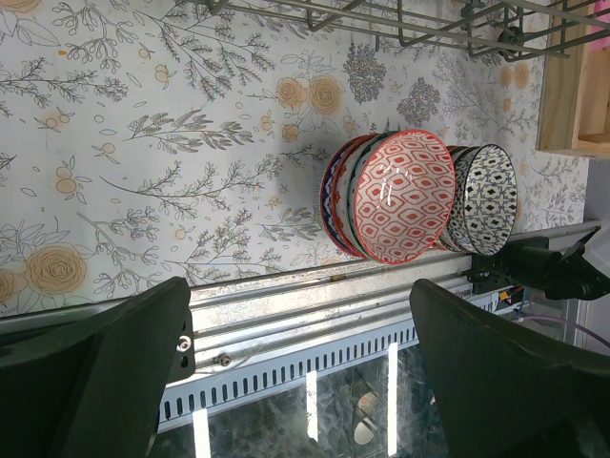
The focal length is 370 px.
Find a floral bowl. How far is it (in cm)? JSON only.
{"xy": [405, 188], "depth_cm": 37.0}
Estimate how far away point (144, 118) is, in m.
0.304
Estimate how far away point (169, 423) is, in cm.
34.6
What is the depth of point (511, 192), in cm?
41.8
